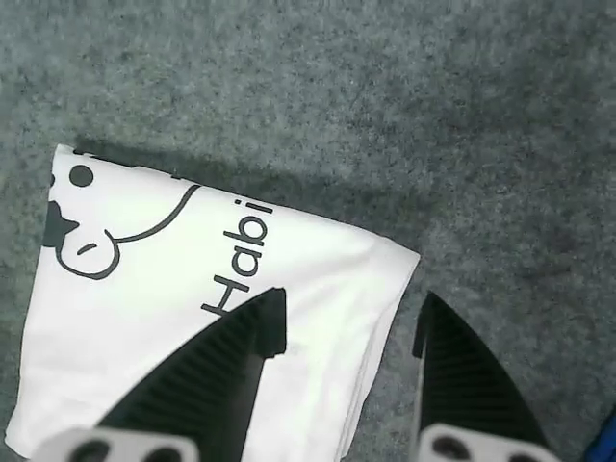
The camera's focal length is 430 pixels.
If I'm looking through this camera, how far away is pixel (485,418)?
Depth: 82 mm.
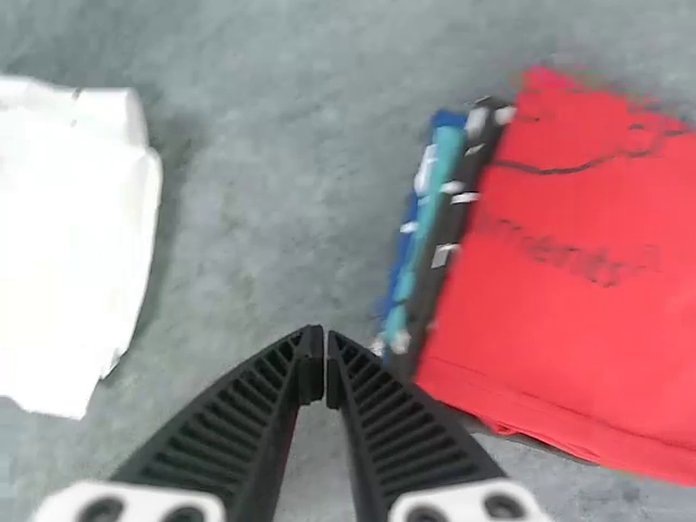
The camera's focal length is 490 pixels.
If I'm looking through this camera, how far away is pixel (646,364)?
Depth: 233 mm.
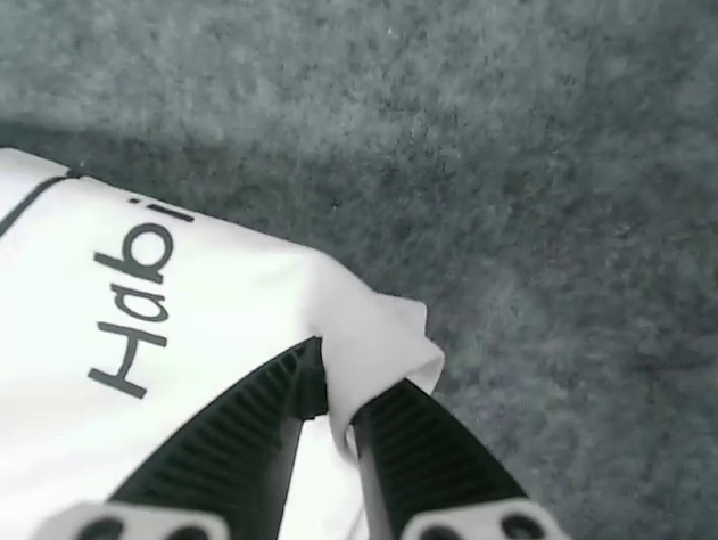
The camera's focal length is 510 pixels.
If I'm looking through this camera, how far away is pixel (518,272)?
Depth: 156 mm.
